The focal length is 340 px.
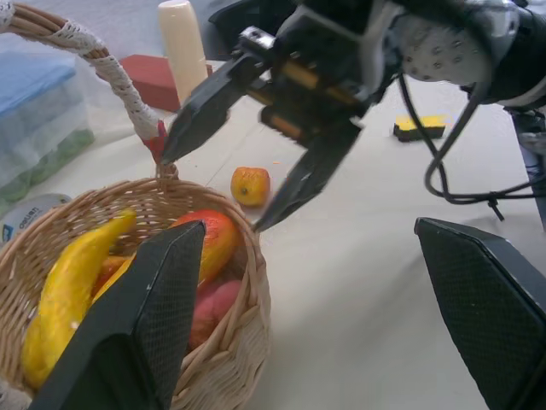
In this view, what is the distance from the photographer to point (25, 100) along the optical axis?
466 millimetres

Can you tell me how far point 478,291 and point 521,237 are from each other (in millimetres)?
351

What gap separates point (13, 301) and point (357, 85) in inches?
10.85

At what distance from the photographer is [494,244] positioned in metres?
0.073

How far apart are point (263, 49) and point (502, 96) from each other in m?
0.178

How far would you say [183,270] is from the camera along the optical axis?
0.270 ft

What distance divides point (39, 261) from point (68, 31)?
7.37 inches

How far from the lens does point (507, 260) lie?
0.068m

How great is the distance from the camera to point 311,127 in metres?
0.179

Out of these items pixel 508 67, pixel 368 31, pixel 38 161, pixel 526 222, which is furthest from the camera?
pixel 38 161

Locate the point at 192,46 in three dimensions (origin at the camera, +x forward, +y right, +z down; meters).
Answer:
(0.537, -0.129, -0.255)

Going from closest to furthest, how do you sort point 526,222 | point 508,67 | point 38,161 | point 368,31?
point 368,31 < point 508,67 < point 526,222 < point 38,161

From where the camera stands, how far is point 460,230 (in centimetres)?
8.3

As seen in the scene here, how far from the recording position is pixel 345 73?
157 millimetres

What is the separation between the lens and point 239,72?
0.170 metres

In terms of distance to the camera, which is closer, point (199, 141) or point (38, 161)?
point (199, 141)

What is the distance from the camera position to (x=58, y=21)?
16.3 cm

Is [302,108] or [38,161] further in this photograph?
[38,161]

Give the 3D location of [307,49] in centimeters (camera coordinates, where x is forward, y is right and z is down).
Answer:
(15.7, 1.6, -7.3)

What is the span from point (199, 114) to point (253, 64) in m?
0.038

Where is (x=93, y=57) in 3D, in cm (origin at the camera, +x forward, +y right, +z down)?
(18.7, -10.0, -8.3)

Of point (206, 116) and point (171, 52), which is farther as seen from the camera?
point (171, 52)

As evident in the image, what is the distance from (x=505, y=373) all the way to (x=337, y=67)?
0.134 meters
